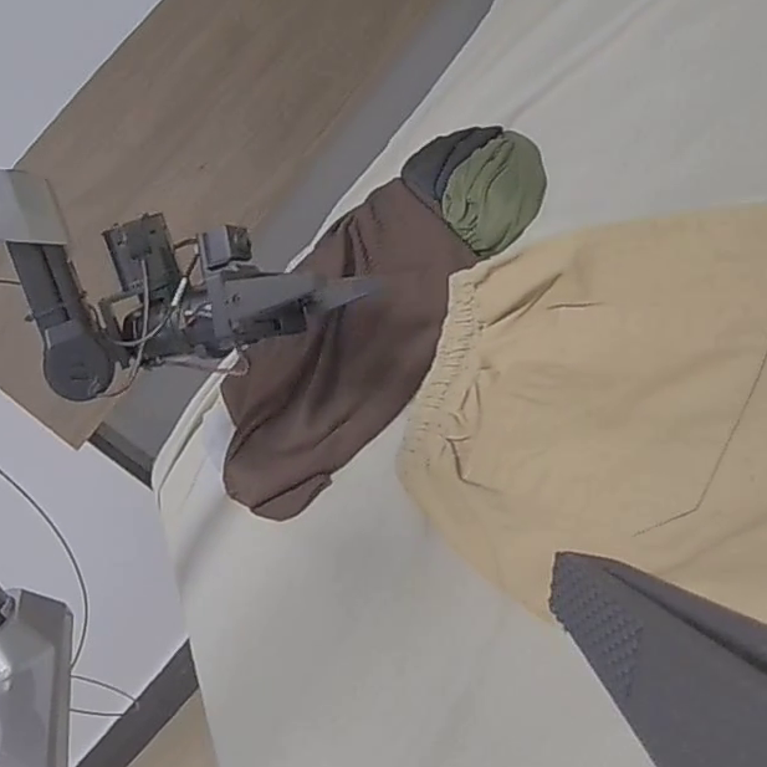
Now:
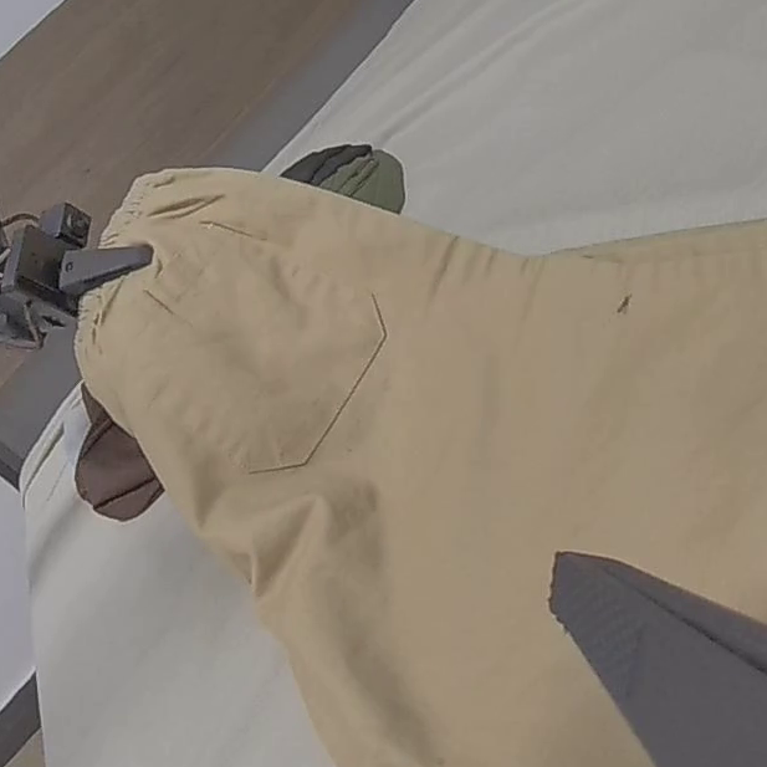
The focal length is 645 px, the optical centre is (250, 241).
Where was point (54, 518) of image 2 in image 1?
[198, 518]
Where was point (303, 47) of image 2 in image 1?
[407, 27]
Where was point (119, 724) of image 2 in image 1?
[308, 726]
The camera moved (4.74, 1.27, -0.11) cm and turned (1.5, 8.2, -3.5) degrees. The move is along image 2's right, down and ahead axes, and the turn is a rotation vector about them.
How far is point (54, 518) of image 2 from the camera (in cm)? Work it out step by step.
In image 1: (198, 518)
Lens distortion: too large to triangulate
Depth ≈ 68.9 cm
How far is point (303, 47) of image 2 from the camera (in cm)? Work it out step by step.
In image 1: (407, 27)
Lens distortion: too large to triangulate
Depth ≈ 124.9 cm
